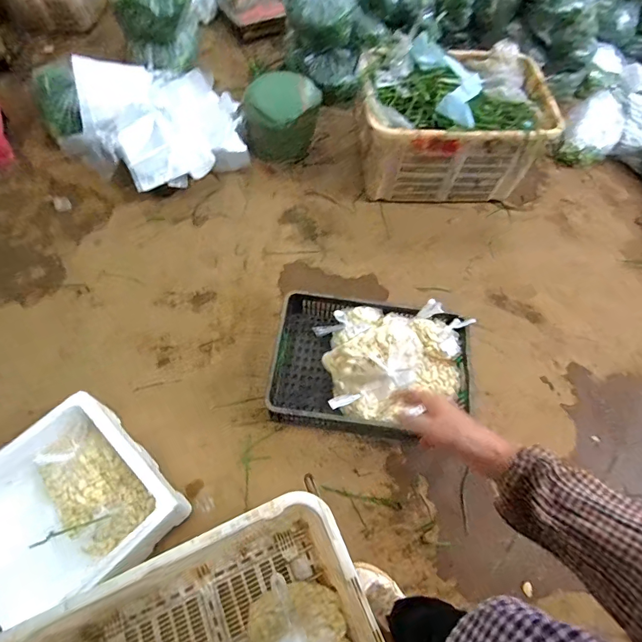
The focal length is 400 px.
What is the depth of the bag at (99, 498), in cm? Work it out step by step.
Edge pixels: (29, 548), (126, 463)
Real size ≈ 35.5 cm
Size in the image = √((126 - 29)² + (548 - 463)²) = 129 px
Depth = focal length × real size / size in the image = 400 × 35.5 / 129 = 110.1 cm
